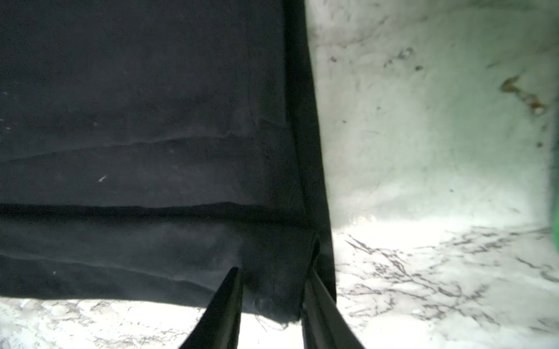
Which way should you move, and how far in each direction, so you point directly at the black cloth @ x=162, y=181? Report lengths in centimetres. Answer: 5.7 cm to the left, 3.9 cm up.
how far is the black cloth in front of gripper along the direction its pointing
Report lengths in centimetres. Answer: Approx. 2.3 cm.
